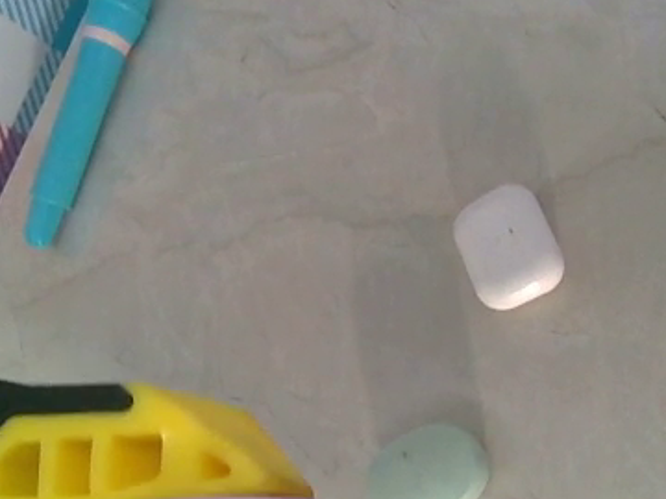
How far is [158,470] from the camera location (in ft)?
0.438

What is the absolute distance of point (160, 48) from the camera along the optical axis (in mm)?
588

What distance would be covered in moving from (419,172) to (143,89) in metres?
0.270

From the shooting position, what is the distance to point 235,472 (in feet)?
0.414

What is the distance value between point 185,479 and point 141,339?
0.379 meters

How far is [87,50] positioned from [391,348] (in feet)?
1.172

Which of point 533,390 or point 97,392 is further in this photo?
point 533,390

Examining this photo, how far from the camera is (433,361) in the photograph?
0.371 m

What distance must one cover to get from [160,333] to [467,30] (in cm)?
27.1

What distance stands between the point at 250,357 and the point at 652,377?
0.226 metres

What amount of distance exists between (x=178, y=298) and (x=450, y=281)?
195 mm

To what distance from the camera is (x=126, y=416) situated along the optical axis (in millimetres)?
133

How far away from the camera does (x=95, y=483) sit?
13.0 cm

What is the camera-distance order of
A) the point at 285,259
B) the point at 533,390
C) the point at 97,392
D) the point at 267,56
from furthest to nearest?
the point at 267,56 > the point at 285,259 > the point at 533,390 > the point at 97,392

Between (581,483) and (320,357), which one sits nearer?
(581,483)

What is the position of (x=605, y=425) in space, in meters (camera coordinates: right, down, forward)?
(0.121, 0.079, 0.316)

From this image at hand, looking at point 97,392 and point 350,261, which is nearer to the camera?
point 97,392

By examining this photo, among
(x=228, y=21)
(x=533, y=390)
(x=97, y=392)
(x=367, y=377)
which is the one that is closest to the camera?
(x=97, y=392)

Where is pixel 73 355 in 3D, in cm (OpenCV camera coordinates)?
(-18.9, 7.8, 52.4)

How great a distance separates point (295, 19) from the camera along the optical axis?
20.20 inches

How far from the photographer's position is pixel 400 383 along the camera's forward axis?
37.7cm

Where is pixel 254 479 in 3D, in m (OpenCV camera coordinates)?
(-0.014, 0.041, 0.126)

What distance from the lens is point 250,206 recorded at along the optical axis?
47.7cm
